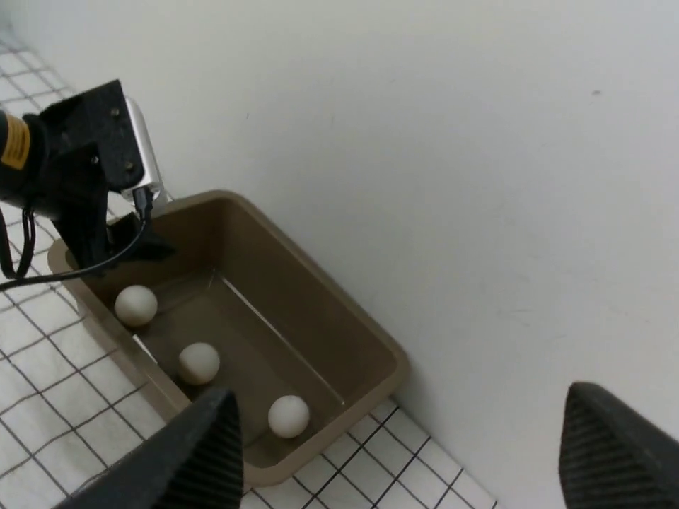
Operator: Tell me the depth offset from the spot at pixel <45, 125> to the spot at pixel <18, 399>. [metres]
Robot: 0.123 m
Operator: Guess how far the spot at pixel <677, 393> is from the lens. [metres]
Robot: 0.551 m
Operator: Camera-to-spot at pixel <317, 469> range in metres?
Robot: 0.612 m
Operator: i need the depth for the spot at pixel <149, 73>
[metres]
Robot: 0.772 m
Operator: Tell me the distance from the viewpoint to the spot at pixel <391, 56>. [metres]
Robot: 0.582 m
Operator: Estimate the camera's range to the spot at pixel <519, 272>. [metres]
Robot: 0.594 m
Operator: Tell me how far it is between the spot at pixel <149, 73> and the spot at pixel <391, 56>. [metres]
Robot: 0.330 m
